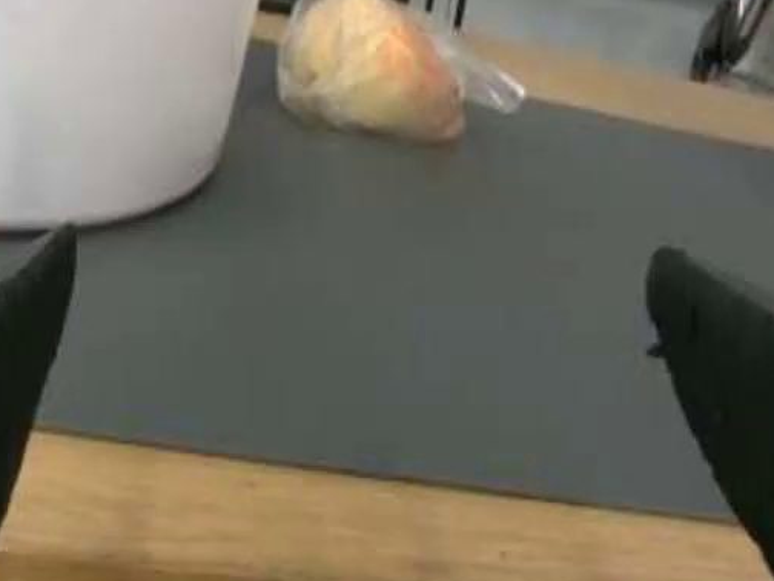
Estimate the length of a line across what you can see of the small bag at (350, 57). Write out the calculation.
True size: about 10.6 cm
Edges: (287, 19), (464, 127)
Apparent size = sqrt((464 - 287)^2 + (127 - 19)^2) = 207 px
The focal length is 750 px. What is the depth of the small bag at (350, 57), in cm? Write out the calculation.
Distance from the camera = focal length * true size / apparent size = 750 * 10.6 / 207 = 38.4 cm
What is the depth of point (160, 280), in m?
0.232
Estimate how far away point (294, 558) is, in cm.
15.8
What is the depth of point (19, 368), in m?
0.108
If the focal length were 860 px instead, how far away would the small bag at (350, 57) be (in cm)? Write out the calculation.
Distance from the camera = focal length * true size / apparent size = 860 * 10.6 / 207 = 44.0 cm
